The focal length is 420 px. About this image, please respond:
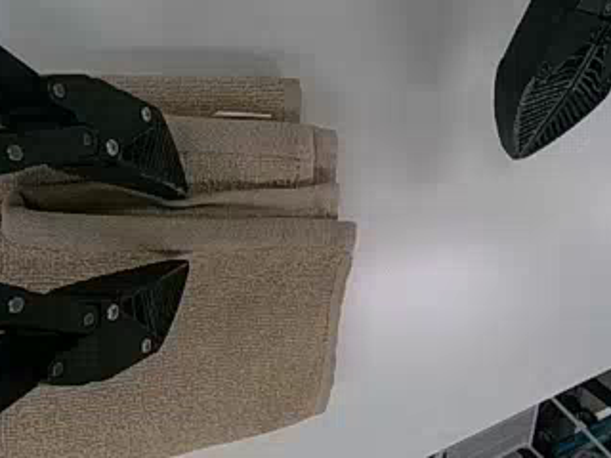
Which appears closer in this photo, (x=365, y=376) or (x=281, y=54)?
(x=281, y=54)

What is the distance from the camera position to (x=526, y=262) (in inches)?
13.75

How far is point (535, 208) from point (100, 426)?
33.4 cm

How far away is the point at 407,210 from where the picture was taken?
287 mm

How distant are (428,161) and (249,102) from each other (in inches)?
5.22

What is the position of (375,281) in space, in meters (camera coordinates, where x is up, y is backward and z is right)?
(-0.038, -0.301, 0.051)

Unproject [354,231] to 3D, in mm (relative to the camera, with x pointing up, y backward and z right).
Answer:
(-2, -237, 28)

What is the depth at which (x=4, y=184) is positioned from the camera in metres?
0.179

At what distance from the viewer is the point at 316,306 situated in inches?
9.43

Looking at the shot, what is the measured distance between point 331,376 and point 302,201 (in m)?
0.114

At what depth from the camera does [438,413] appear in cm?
38.6

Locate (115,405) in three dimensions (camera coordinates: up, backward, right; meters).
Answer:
(-0.089, -0.214, -0.096)

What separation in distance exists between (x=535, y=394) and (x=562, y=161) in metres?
0.264

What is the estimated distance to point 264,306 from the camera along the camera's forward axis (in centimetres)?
22.9

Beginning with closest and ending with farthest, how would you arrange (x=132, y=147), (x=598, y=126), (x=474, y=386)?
(x=132, y=147) → (x=598, y=126) → (x=474, y=386)

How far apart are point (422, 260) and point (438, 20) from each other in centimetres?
16.3

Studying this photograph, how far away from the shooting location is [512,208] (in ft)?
1.050

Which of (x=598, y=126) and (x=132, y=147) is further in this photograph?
(x=598, y=126)

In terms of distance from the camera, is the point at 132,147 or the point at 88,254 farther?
the point at 88,254

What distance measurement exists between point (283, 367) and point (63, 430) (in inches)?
4.42

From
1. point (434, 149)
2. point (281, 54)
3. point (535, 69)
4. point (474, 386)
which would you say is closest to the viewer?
point (535, 69)

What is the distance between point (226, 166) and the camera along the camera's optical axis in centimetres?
20.4

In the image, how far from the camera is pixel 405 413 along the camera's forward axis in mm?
370
